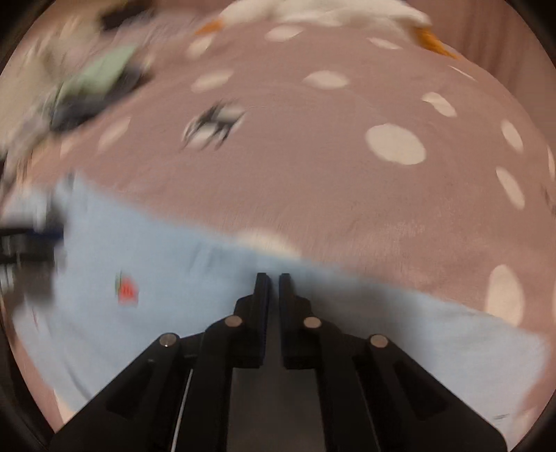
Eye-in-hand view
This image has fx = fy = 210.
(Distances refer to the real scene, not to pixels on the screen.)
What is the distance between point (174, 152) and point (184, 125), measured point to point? ~1.9 inches.
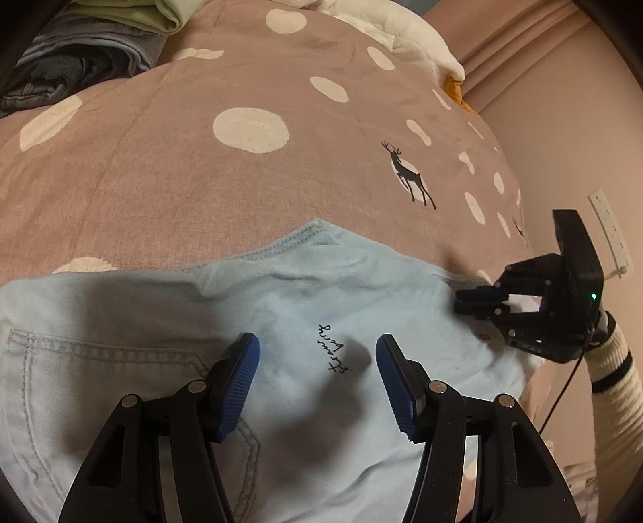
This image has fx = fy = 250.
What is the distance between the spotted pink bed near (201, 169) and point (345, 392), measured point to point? ~6.5 inches.
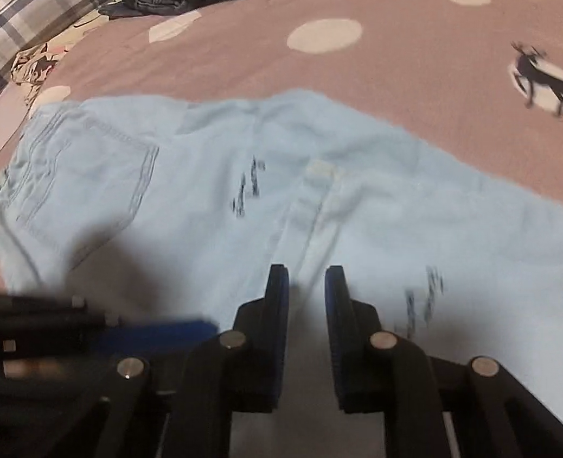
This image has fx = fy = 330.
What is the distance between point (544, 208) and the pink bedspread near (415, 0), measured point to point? ~10.8 inches.
